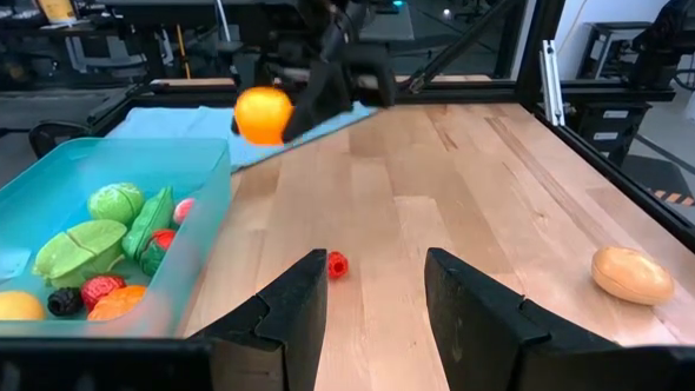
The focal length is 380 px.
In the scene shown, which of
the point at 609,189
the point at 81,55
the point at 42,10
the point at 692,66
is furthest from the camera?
the point at 81,55

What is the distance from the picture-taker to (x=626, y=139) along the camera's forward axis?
0.754m

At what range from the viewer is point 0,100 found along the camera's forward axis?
296.3 centimetres

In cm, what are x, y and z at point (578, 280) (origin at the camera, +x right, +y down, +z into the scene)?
(20.7, 7.6, 33.9)

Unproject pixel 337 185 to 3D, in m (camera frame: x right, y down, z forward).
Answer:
(-0.012, -0.012, 0.472)

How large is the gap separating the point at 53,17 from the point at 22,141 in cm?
111.2

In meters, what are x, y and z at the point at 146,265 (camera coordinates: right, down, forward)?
(-0.169, 0.059, 0.316)

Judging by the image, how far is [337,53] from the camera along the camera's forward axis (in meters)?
0.339

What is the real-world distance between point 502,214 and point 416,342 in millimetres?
203

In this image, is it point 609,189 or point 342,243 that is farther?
point 609,189

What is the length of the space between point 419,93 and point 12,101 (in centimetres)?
362.7

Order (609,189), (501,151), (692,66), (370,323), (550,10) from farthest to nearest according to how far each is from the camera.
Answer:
(692,66), (550,10), (501,151), (609,189), (370,323)

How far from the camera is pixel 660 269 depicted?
0.308 metres

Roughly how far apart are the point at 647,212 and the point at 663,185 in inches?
86.66

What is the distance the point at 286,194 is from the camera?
45.4 centimetres

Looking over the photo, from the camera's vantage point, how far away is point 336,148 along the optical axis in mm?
553

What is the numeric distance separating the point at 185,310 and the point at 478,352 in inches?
11.34

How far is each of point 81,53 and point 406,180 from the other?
9.352ft

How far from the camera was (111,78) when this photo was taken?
111.72 inches

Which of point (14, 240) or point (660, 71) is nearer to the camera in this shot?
point (14, 240)

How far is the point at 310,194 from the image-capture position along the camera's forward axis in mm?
454

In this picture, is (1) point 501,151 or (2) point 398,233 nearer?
(2) point 398,233

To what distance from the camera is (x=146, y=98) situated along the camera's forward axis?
27.37 inches
